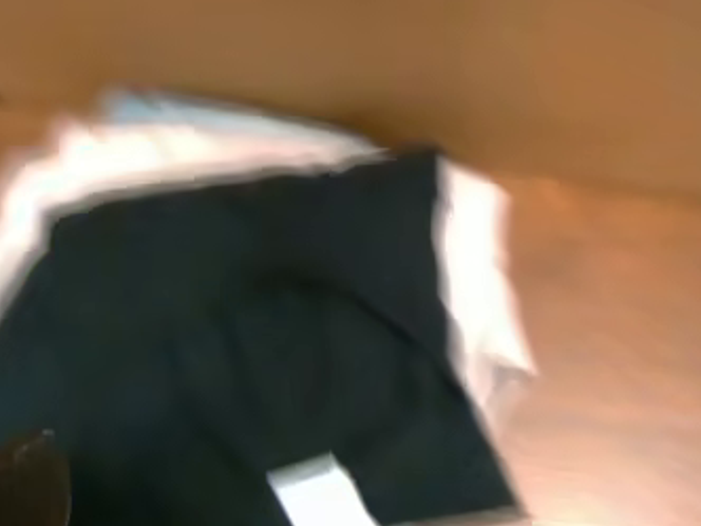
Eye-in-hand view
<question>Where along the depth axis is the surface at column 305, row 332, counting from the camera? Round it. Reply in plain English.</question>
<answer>The surface at column 305, row 332 is at a depth of 29 cm.</answer>
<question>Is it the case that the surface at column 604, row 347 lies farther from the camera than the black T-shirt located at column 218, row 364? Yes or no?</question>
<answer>yes</answer>
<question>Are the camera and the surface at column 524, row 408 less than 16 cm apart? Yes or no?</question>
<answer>no</answer>
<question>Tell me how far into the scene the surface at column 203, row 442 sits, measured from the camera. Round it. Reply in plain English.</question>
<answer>The camera is separated from the surface at column 203, row 442 by 27 cm.</answer>
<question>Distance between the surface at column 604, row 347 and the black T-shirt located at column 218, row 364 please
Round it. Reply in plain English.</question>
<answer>The actual distance between the surface at column 604, row 347 and the black T-shirt located at column 218, row 364 is close to 25 cm.</answer>
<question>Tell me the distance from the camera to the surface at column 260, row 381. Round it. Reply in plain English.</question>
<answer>The range from the camera to the surface at column 260, row 381 is 29 cm.</answer>
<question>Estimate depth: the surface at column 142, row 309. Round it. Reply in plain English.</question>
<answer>The surface at column 142, row 309 is at a depth of 29 cm.</answer>
